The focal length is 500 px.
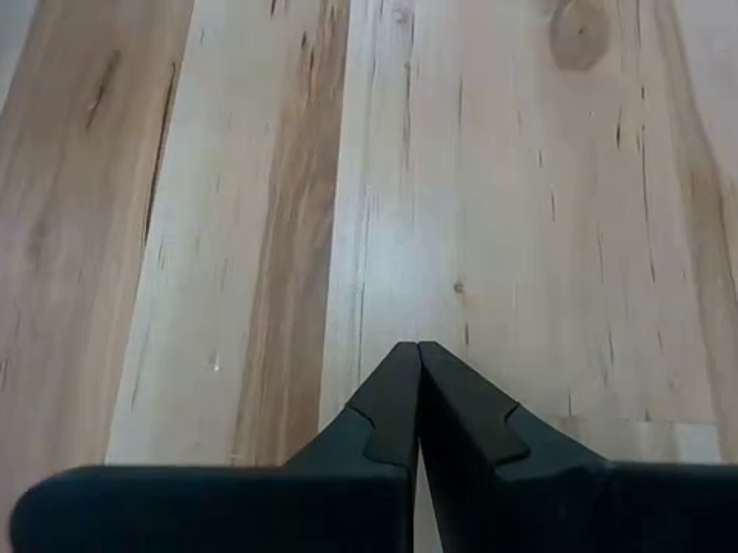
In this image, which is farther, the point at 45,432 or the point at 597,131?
the point at 597,131

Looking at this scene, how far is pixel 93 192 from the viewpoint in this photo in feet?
0.399

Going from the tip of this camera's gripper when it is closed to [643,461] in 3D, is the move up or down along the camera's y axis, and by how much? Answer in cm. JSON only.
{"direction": "down", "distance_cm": 2.0}

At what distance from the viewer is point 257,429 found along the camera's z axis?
106mm

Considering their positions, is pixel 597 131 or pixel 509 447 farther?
pixel 597 131

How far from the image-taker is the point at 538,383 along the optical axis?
110mm

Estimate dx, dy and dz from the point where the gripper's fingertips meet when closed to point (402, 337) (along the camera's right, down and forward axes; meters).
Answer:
(-0.004, -0.006, 0.004)

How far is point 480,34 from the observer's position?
13.8cm

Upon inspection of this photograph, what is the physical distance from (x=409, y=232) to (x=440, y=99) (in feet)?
0.129

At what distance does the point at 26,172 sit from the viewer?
12.3 centimetres

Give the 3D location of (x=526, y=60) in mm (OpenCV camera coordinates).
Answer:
(43, -59, 136)

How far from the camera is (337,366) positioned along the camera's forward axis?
111mm

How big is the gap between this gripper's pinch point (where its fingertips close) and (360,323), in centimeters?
1.7

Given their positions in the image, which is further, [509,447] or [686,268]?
[686,268]

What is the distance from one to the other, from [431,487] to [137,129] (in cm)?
11.0

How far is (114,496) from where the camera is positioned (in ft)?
0.113

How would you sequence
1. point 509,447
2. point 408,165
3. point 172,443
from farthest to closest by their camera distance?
1. point 408,165
2. point 172,443
3. point 509,447

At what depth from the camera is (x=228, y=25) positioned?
0.138 metres

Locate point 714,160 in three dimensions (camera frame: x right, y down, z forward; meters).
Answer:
(0.090, -0.030, 0.128)

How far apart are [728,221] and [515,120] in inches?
2.32

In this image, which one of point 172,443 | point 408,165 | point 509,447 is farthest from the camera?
point 408,165

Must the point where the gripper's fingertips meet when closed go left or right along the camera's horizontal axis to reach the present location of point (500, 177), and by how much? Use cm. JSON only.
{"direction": "right", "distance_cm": 2.2}

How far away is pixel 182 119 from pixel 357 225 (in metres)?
0.054

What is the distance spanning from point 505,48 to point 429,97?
0.089ft

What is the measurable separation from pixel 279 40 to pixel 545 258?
0.092m

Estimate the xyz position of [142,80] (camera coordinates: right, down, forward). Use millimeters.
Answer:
(-60, -52, 132)

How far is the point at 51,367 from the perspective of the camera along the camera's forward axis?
0.358 feet
